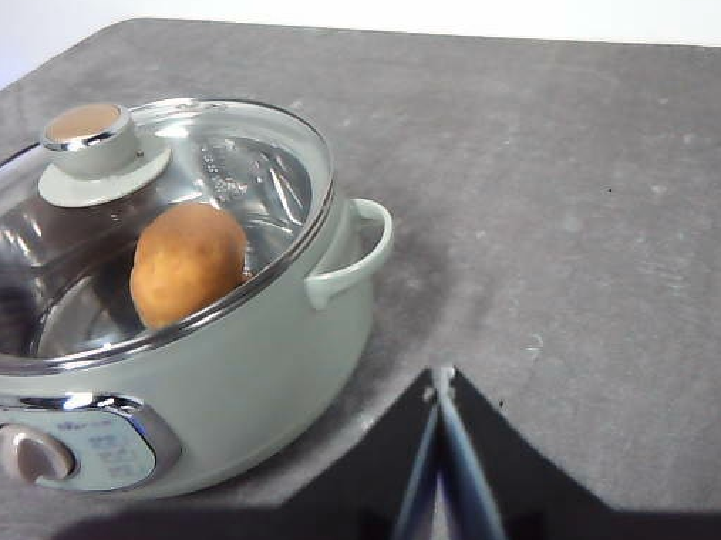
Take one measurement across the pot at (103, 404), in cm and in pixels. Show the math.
Physical size ≈ 24.8 cm
Edge pixels: (183, 100), (183, 492)
Apparent size = 492 − 100 = 392 px
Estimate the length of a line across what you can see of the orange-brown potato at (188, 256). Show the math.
Physical size ≈ 7.5 cm
Edge pixels: (131, 287), (240, 229)
Apparent size = √((240 − 131)² + (287 − 229)²) = 123 px
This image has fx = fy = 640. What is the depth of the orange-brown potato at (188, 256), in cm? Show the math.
Depth = focal length × physical size / apparent size = 640 × 7.5 / 123 = 39.0 cm
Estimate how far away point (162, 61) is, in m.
0.853
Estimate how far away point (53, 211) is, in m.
0.420
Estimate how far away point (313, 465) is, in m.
0.392
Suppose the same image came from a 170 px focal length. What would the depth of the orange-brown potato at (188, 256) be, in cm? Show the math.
Depth = focal length × physical size / apparent size = 170 × 7.5 / 123 = 10.4 cm
